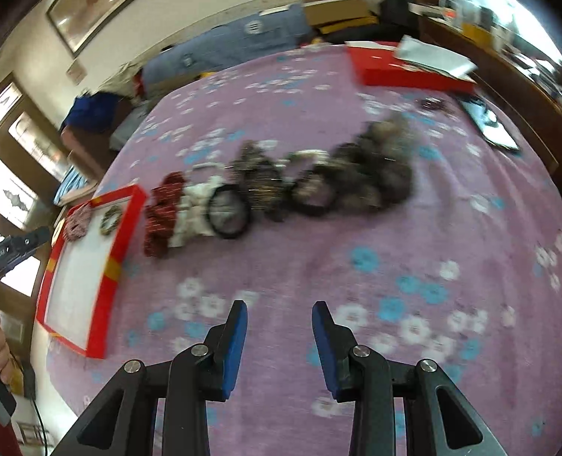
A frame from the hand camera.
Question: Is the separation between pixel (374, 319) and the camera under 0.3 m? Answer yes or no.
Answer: Yes

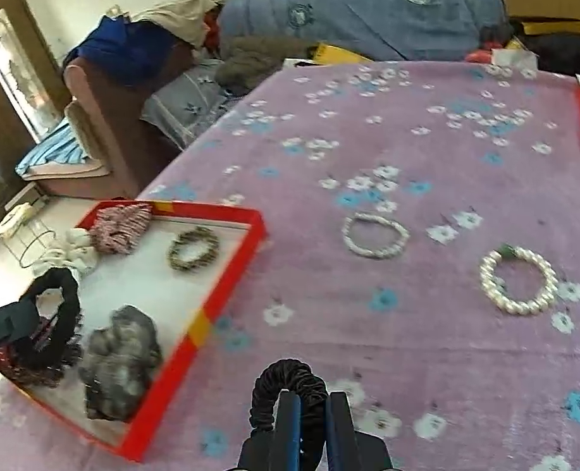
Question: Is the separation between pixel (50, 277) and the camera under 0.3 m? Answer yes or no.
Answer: Yes

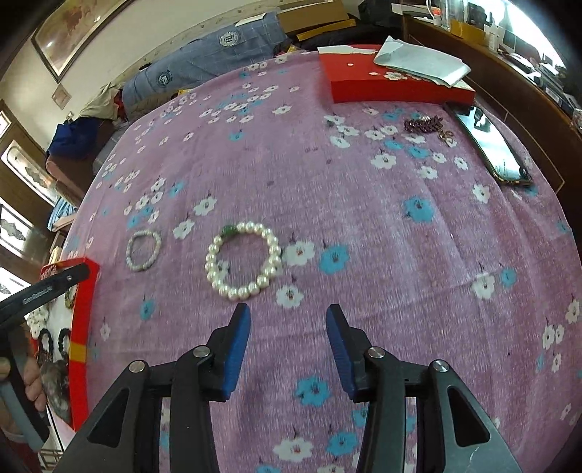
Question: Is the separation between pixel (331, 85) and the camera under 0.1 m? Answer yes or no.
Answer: No

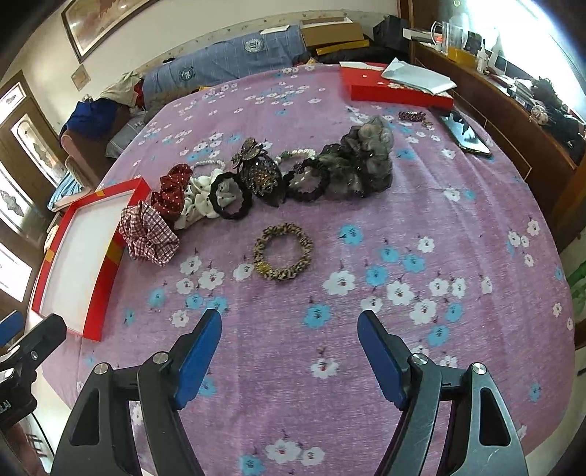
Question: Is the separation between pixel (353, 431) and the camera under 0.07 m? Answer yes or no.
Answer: No

